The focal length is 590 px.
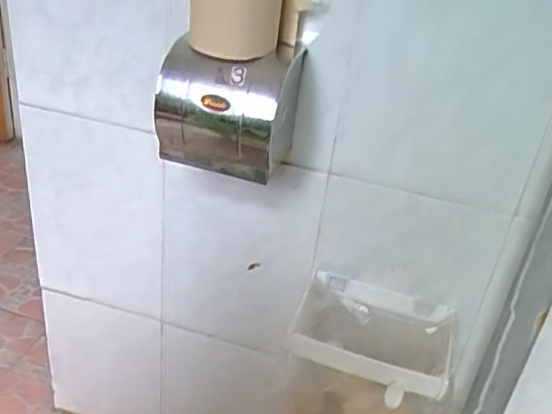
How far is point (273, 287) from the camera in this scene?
2.609 feet

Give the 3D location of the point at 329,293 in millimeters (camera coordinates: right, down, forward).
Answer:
(70, 113, 765)

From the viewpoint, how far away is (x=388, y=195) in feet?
2.213

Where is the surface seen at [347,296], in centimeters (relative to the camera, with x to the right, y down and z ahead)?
(9.1, 11.5, 75.3)

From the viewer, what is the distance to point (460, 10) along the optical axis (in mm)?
573

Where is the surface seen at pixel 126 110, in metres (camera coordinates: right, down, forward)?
(-0.185, -0.119, 0.723)

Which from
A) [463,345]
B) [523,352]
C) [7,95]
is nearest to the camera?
[523,352]

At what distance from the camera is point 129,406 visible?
3.280 ft

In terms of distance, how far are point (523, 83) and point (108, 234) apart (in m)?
0.573

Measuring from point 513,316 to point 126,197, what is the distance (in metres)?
0.511

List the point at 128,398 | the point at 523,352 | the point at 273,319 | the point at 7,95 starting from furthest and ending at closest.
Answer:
the point at 7,95 → the point at 128,398 → the point at 273,319 → the point at 523,352

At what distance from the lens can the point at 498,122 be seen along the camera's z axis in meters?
0.591

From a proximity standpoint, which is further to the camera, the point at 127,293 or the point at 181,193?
the point at 127,293

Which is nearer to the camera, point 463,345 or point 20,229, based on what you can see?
point 463,345

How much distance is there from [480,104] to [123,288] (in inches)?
22.30

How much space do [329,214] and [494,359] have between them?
240 millimetres

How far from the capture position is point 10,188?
162.6cm

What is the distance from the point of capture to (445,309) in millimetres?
716

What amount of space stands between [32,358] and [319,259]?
0.696 m

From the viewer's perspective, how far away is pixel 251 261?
781 mm

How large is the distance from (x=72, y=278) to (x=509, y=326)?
0.614 metres

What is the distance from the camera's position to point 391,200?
0.678 meters

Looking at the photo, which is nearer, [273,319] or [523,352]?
[523,352]
